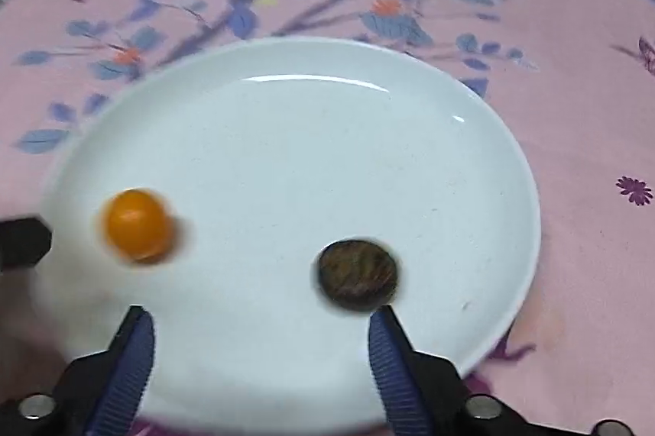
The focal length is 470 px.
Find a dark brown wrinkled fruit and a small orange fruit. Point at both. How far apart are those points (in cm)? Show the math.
Dark brown wrinkled fruit: at (357, 276), depth ≈ 19.4 cm
Small orange fruit: at (138, 224), depth ≈ 21.6 cm
Offset in the image plane ≈ 10.0 cm
Depth offset = 21.6 - 19.4 = 2.2 cm
Straight-line distance = sqrt(offset in the image plane^2 + depth offset^2) = sqrt(10.0^2 + 2.2^2) = 10.2 cm
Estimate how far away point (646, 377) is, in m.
0.155
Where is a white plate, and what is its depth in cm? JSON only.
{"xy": [299, 59], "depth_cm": 31.1}
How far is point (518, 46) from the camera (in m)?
0.337
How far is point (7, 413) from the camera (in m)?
0.068
